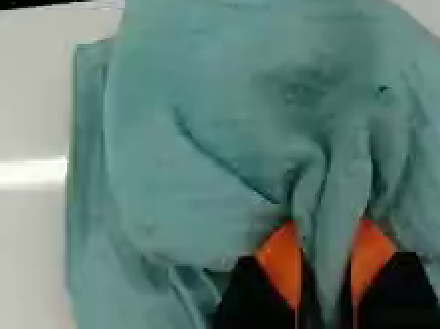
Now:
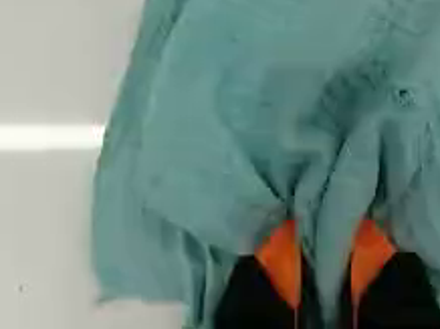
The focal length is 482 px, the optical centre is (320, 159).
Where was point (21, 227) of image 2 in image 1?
out of view
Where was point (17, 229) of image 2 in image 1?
out of view
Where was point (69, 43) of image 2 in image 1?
out of view
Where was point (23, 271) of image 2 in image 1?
out of view
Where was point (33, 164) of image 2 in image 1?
out of view
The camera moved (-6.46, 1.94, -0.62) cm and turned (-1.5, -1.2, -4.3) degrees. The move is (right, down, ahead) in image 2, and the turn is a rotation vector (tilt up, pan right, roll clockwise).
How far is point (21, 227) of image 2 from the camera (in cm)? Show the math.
Match in image 1: out of view, so can't triangulate
Estimated depth: about 21.6 cm
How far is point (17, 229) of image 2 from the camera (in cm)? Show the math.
Match in image 1: out of view, so can't triangulate
Estimated depth: about 21.6 cm
